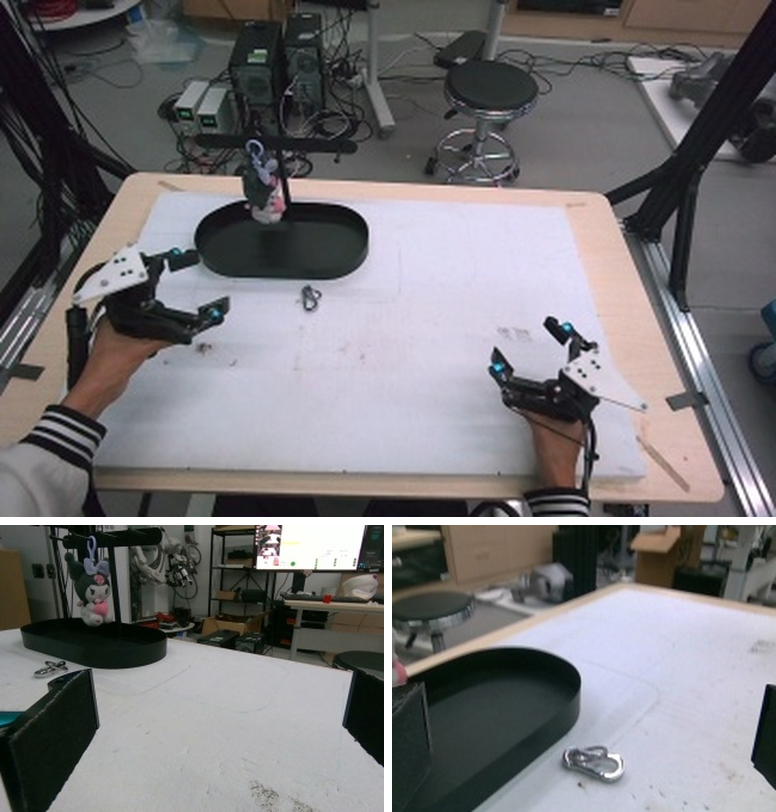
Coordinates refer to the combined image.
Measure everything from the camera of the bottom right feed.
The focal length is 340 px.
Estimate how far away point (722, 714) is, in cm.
32.4
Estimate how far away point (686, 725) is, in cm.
31.1
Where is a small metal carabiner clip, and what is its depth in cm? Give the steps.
Pixel: (594, 764)
Endpoints: (566, 750), (623, 771)
Span in pixels = √((623 - 566)² + (771 - 750)²) = 61 px
Physical span ≈ 4.7 cm
Distance = focal length × physical span / span in pixels = 340 × 4.7 / 61 = 26.2 cm
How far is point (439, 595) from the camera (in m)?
1.308
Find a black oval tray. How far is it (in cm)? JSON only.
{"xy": [484, 710], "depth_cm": 33.4}
